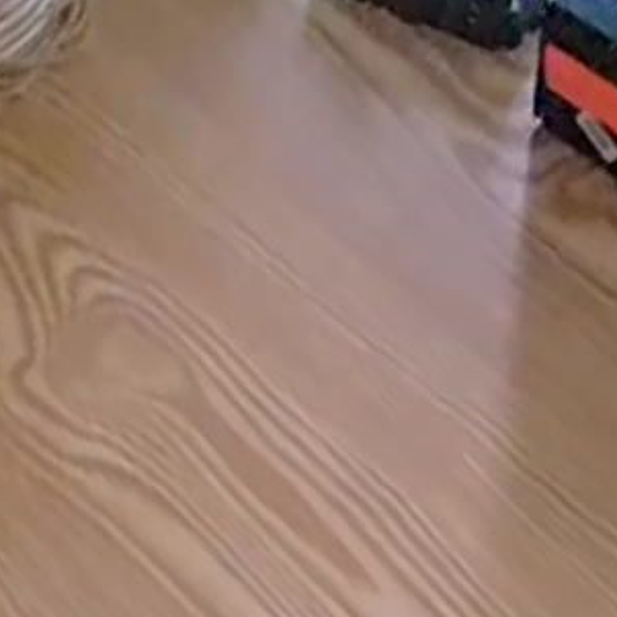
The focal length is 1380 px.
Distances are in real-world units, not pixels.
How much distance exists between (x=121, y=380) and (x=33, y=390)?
0.034m

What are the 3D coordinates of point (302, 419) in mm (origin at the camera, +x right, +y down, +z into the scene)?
(-2, 42, 527)

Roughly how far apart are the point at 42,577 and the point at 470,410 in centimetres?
16.8

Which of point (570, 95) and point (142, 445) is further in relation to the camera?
point (570, 95)

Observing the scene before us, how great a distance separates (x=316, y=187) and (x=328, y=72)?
0.070 metres

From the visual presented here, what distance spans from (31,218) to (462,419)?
20.3 cm

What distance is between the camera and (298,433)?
0.524 metres

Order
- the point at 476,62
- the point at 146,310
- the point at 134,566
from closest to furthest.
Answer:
the point at 134,566
the point at 146,310
the point at 476,62

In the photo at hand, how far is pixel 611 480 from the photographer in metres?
0.504

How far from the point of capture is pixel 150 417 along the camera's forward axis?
53.0 centimetres

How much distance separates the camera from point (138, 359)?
0.546 meters

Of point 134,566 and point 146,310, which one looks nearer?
point 134,566

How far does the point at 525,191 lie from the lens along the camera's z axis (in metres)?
0.587

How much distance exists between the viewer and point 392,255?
572mm

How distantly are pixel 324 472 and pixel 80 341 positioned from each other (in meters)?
0.114

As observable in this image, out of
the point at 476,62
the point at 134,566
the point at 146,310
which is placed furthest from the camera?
the point at 476,62

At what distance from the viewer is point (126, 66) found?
0.642 metres

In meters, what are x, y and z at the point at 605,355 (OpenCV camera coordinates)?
(0.117, 0.019, 0.537)

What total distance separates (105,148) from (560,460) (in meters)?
0.245

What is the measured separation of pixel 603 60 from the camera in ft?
1.812

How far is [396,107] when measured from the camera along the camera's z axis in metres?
0.620

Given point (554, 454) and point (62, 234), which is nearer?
point (554, 454)

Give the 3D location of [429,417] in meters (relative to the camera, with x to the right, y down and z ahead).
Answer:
(0.046, 0.041, 0.525)
